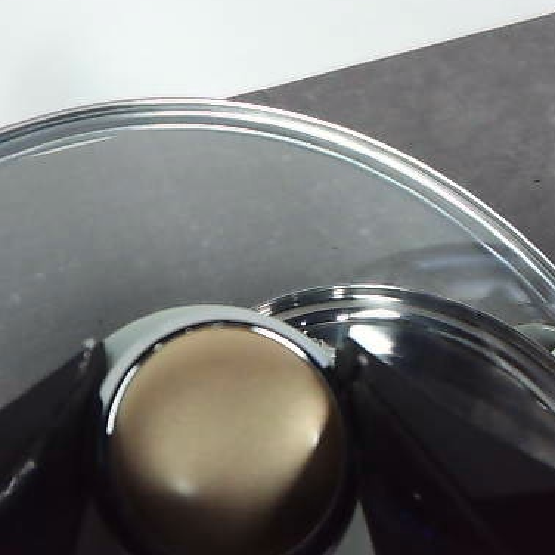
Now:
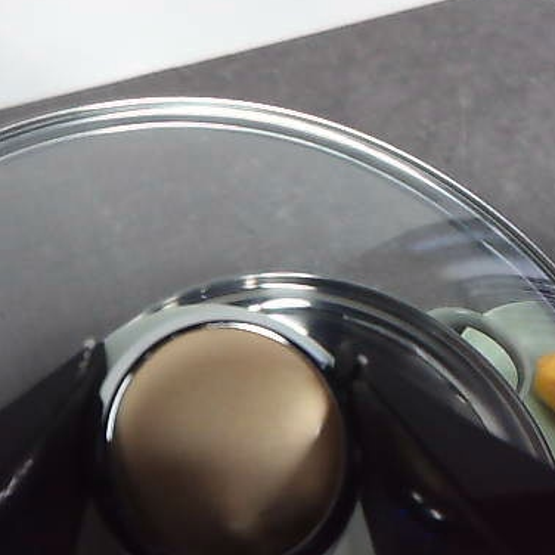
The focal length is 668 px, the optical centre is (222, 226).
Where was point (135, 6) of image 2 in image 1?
[223, 32]
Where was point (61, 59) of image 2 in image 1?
[153, 84]
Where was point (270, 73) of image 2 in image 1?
[354, 93]
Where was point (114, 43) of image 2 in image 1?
[203, 68]
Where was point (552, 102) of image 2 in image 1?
out of view
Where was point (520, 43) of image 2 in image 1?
out of view
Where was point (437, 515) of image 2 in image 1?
on the gripper
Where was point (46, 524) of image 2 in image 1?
on the gripper
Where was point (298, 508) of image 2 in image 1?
moved
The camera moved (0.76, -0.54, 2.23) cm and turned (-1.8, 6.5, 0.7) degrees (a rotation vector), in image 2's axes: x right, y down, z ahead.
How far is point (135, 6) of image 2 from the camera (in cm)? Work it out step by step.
Same point in image 1: (223, 32)
Lens distortion: small
Without the rotation = (223, 32) rotated by (1.8, -6.5, -0.7) degrees = (144, 8)
Parallax in x = 144 - 135 = 9 px, too small to triangulate
Depth by eye: about 74.3 cm
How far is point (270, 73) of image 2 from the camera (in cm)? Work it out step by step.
Same point in image 1: (354, 93)
Lens distortion: small
Without the rotation = (354, 93) rotated by (1.8, -6.5, -0.7) degrees = (276, 72)
Parallax in x = 276 - 270 = 6 px, too small to triangulate
Depth by eye: about 80.9 cm
